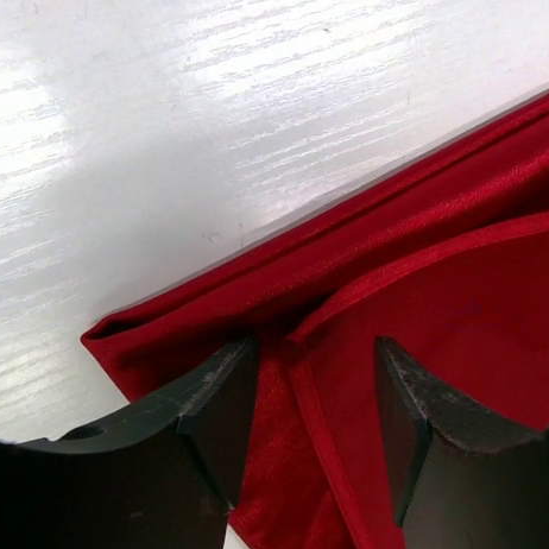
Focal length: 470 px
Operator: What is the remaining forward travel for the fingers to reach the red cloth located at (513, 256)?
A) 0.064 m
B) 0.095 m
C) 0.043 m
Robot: C
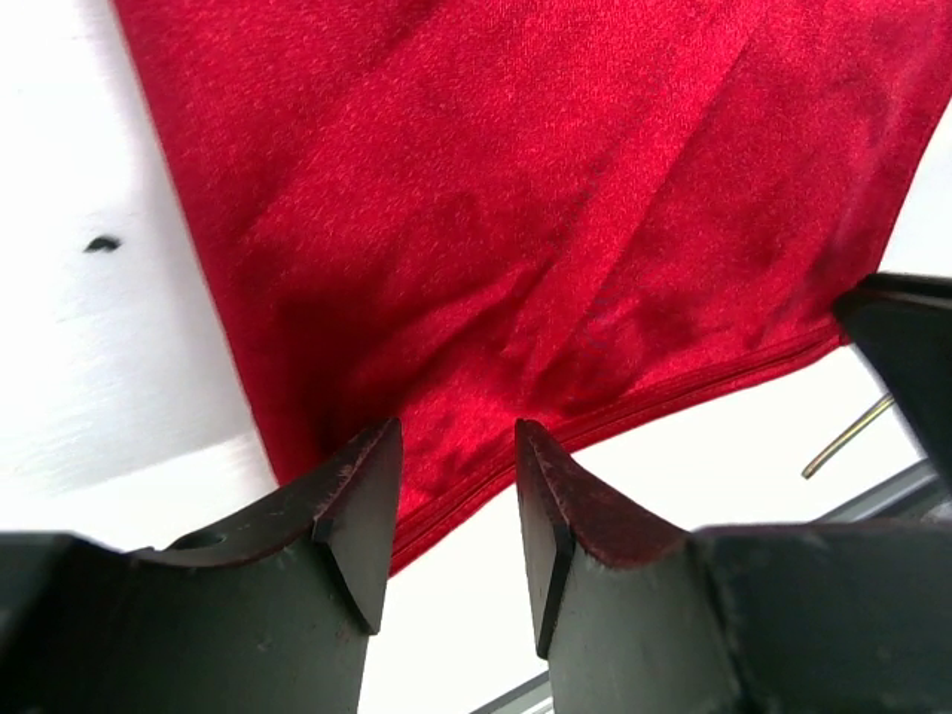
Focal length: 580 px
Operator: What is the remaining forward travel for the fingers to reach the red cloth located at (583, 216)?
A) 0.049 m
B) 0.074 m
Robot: A
